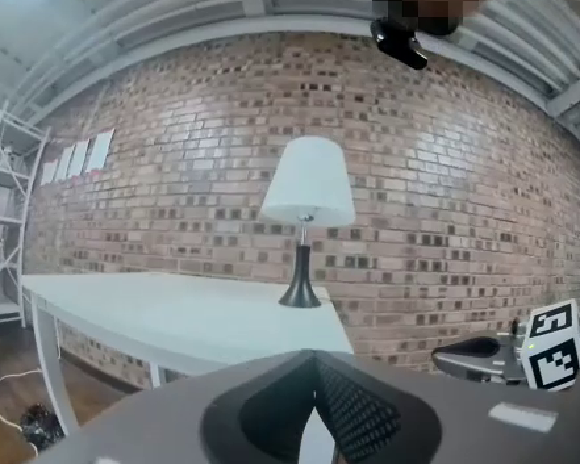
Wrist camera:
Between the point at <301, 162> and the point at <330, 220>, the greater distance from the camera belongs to the point at <330, 220>.
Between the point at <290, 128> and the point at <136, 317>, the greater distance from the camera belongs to the point at <290, 128>.
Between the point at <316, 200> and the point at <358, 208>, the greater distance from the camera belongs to the point at <358, 208>.
